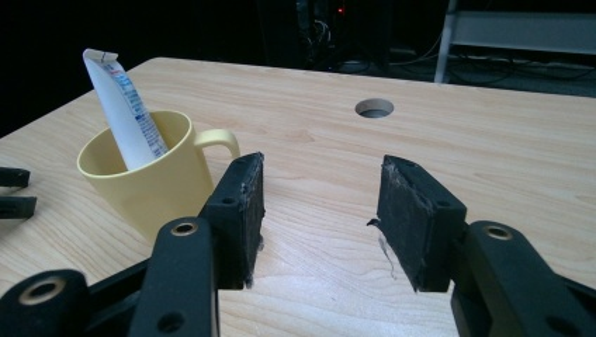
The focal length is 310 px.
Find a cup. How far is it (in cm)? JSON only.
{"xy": [156, 193], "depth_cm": 22.1}
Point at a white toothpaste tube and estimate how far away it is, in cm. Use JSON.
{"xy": [141, 145], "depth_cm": 22.7}
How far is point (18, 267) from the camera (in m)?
0.286
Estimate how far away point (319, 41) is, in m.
1.743
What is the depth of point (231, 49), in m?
1.501
